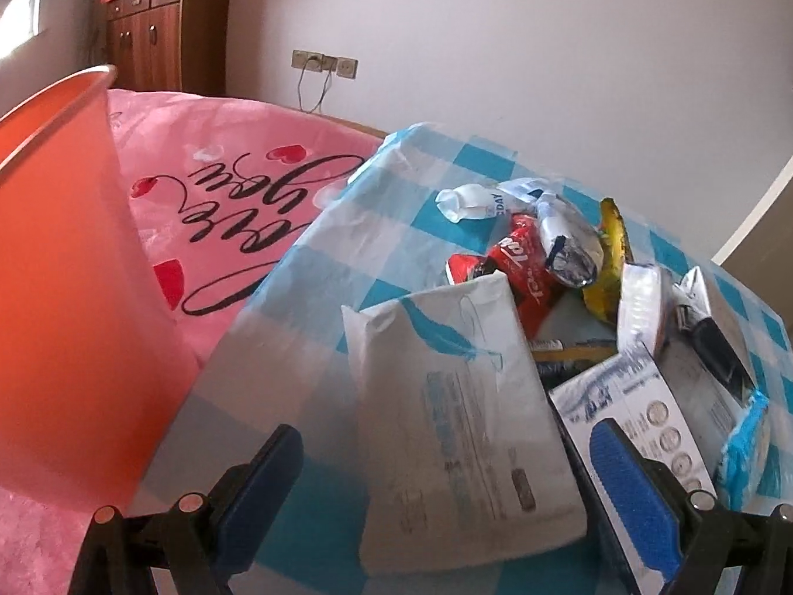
Measured across, the white pouch near (457, 411) comes to 88 mm.
The segment joining the white pouch near (457, 411) and the bed near (246, 176) has a length of 419 mm.
